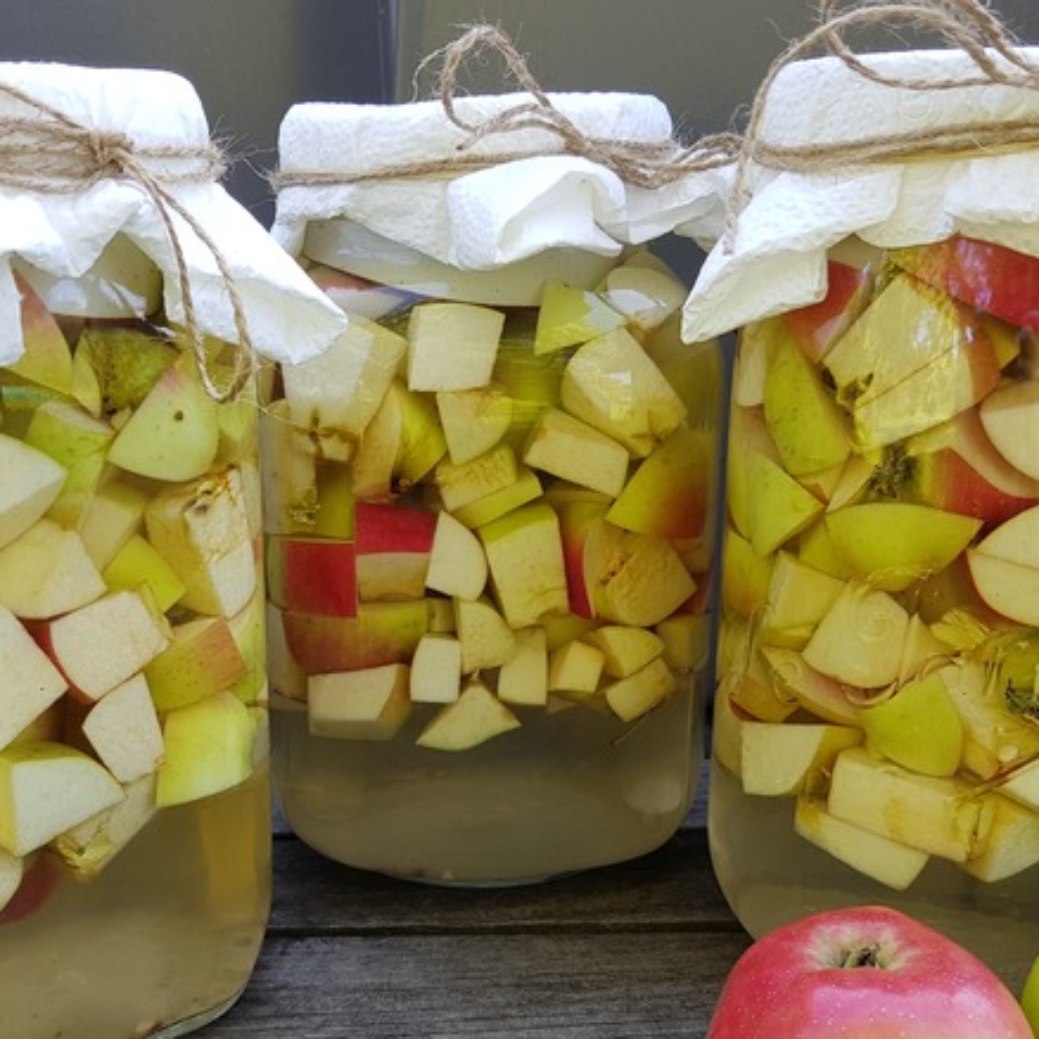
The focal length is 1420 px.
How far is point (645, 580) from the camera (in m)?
0.683
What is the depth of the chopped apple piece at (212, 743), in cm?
56.6
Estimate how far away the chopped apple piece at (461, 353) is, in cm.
64.1
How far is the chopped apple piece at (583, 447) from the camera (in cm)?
65.5
